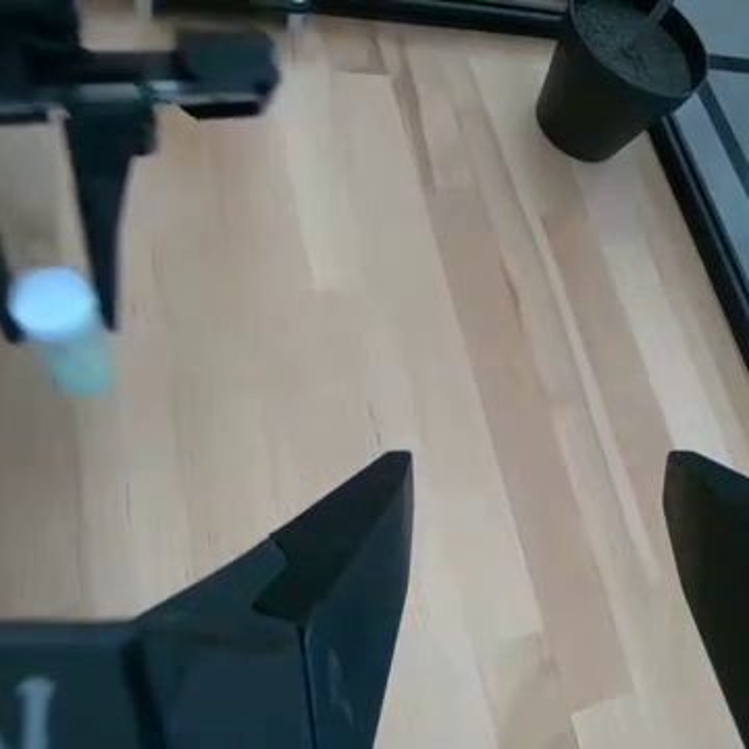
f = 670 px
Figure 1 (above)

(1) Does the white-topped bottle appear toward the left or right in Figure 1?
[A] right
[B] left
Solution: [B]
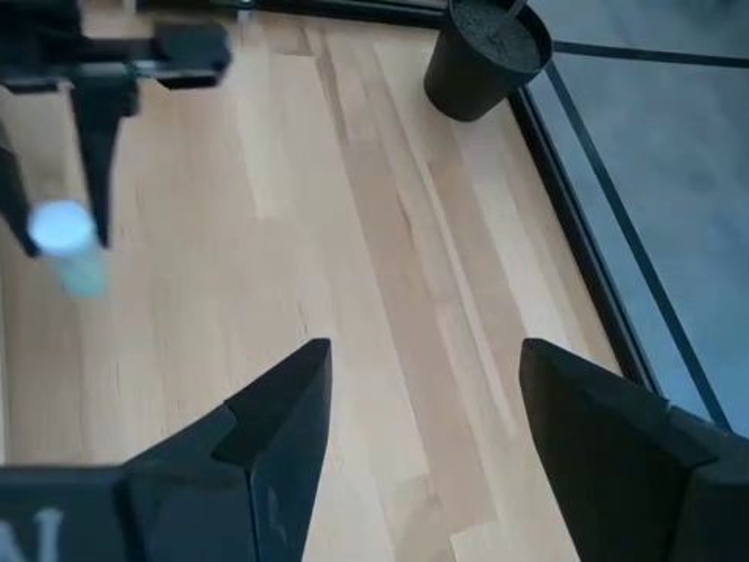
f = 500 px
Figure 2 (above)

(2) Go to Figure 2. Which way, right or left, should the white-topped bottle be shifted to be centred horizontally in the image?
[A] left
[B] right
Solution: [B]
